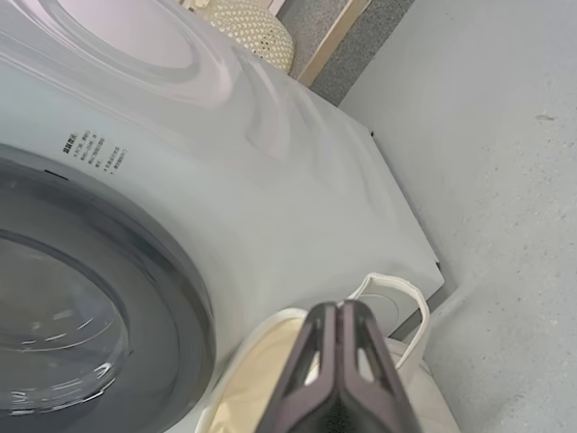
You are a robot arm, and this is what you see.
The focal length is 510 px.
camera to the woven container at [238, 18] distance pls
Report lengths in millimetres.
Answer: approximately 1139 mm
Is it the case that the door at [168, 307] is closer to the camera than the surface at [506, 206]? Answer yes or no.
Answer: yes
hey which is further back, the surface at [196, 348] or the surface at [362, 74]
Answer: the surface at [362, 74]
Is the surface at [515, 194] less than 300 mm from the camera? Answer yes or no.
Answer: no
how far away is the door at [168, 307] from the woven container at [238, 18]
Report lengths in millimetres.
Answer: approximately 784 mm
